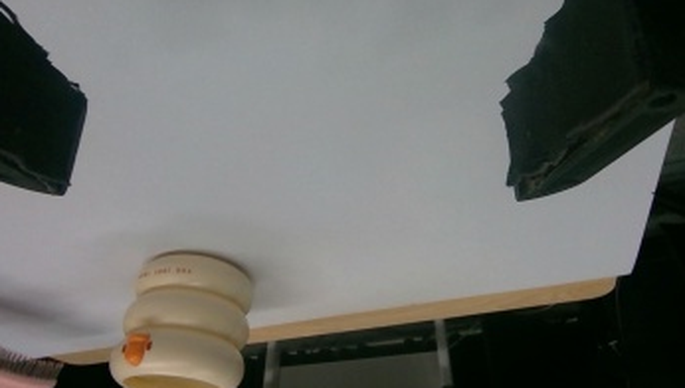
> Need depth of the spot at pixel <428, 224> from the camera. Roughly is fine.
about 326 millimeters
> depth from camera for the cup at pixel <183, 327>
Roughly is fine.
about 323 millimeters
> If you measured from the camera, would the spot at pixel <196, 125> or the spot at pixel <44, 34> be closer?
the spot at pixel <44, 34>
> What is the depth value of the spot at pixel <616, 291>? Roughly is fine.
about 1363 millimeters
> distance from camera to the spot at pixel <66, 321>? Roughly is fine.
about 495 millimeters
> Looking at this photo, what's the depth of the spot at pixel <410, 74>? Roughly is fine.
about 219 millimeters
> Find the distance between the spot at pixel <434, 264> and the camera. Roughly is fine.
about 374 millimeters
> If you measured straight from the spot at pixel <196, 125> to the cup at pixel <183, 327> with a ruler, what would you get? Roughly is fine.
about 163 millimeters
